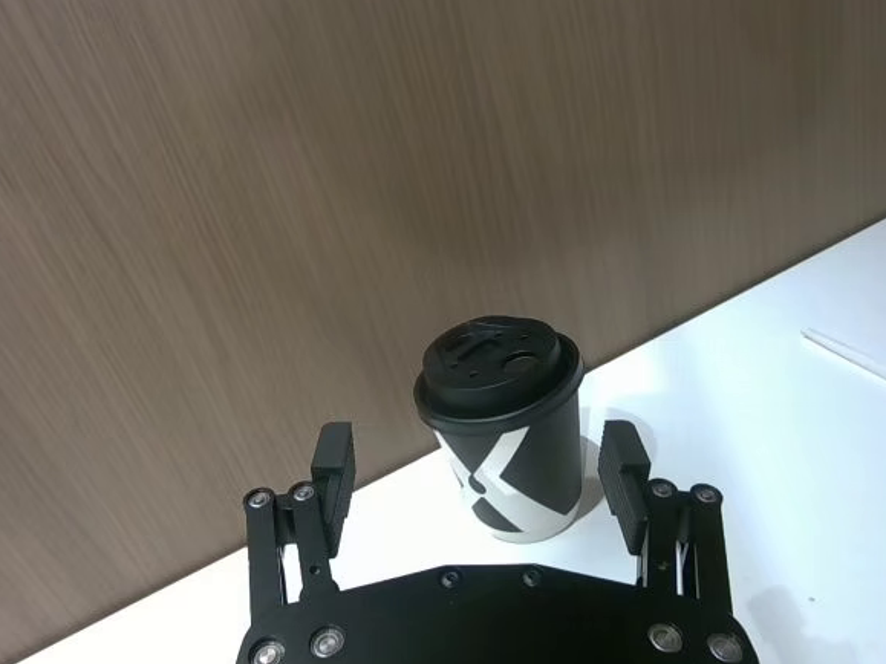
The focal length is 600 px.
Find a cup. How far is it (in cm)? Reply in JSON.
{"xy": [499, 380], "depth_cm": 28.8}
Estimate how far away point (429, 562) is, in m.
0.340
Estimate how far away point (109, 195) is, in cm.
30.5
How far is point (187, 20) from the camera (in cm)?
29.7
